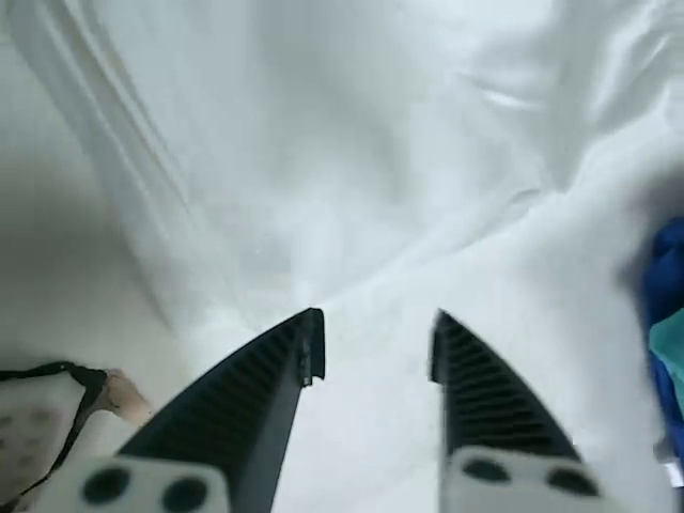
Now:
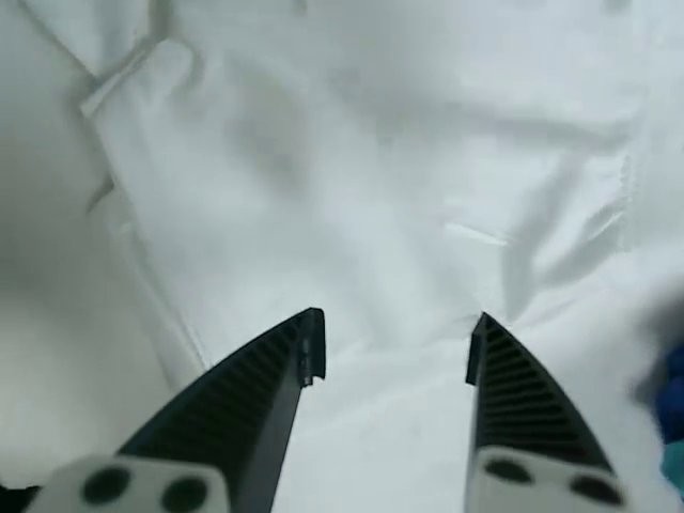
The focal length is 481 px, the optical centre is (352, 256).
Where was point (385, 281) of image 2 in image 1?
[369, 125]
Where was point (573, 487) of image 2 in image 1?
on the gripper
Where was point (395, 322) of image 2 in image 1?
[378, 177]
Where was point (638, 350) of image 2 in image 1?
[624, 228]
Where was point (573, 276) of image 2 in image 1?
[566, 138]
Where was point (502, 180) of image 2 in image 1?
[502, 16]
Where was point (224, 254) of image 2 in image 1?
[184, 71]
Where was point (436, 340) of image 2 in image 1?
[420, 202]
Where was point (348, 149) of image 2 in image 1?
out of view
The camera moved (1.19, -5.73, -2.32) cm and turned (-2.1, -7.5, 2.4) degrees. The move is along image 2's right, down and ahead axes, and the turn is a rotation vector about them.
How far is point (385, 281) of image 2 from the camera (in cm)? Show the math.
In image 1: (369, 125)
Lens distortion: small
Corrected for the turn = (369, 125) rotated by (2.1, 7.5, -2.4) degrees = (427, 102)
Parallax in y = 102 - 281 = -179 px
Pixels from centre = 102 - 256 = -154 px
Depth = (focal length * move down - pixels from centre * move ahead) / parallax = (481 * (-5.73) - (-154) * (-2.32)) / (-179) = (-2756.13 - 357.28) / (-179) = -3113.41 / (-179) = 17.4 cm
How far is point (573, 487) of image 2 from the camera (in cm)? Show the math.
In image 1: it moves with the camera, so can't triangulate
Estimated depth ~ 7.2 cm
